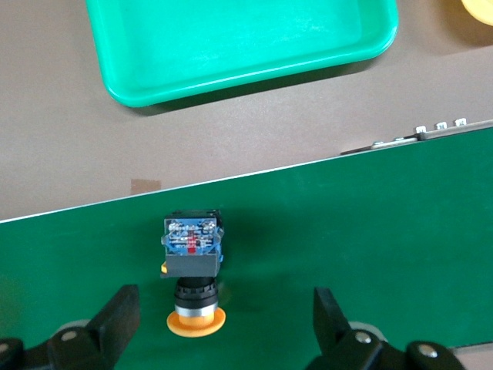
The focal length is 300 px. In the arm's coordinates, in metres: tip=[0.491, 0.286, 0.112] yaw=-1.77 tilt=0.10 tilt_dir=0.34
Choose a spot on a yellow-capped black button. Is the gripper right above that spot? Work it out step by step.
Yellow-capped black button: at (192, 269)
Going straight down, the gripper lands at: (236, 268)
Error right in the picture ≈ -0.022 m
Error up in the picture ≈ 0.012 m
Picture right, in the arm's axes = (cos(yaw), sin(yaw)) = (cos(-1.77), sin(-1.77)) = (-0.198, -0.980)
Picture up, in the arm's axes = (-sin(yaw), cos(yaw)) = (0.980, -0.198)
Move = error right * picture right + error up * picture up = -0.022 * (-0.198, -0.980) + 0.012 * (0.980, -0.198) = (0.016, 0.019) m
Target = tip + move = (0.491, 0.286) + (0.016, 0.019) = (0.507, 0.305) m
Distance to move = sqrt(0.016^2 + 0.019^2) = 0.025 m
Lined up (within 0.02 m)? 0.025 >= 0.02, so no
